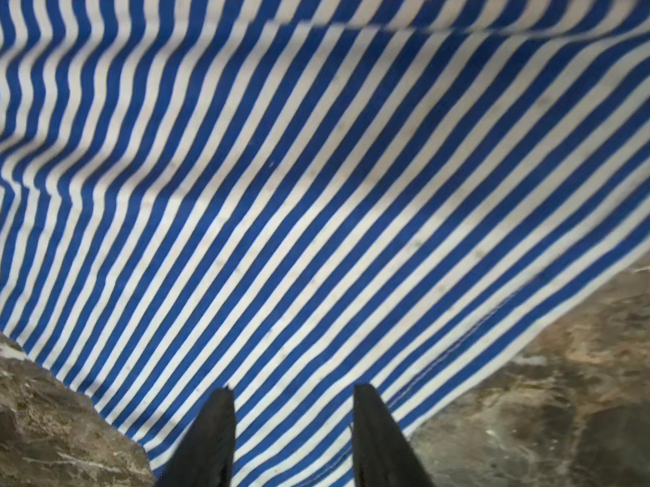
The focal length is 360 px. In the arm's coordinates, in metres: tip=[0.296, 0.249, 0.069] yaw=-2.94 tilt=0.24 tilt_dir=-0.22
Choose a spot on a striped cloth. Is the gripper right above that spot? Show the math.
Striped cloth: at (274, 136)
Where the gripper would land: (325, 279)
Gap right in the image ≈ -0.021 m
Gap up in the image ≈ 0.054 m
Image right, in the arm's axes = (cos(yaw), sin(yaw)) = (cos(-2.94), sin(-2.94)) = (-0.980, -0.200)
Image up, in the arm's axes = (-sin(yaw), cos(yaw)) = (0.200, -0.980)
Move = gap right · image right + gap up · image up = -0.021 · (-0.980, -0.200) + 0.054 · (0.200, -0.980) = (0.031, -0.049) m
Target = tip + move = (0.296, 0.249) + (0.031, -0.049) = (0.327, 0.200) m
Length of the move = √(0.031² + (-0.049)²) = 0.058 m
Lined up (within 0.02 m)? 0.058 ≥ 0.02, so no
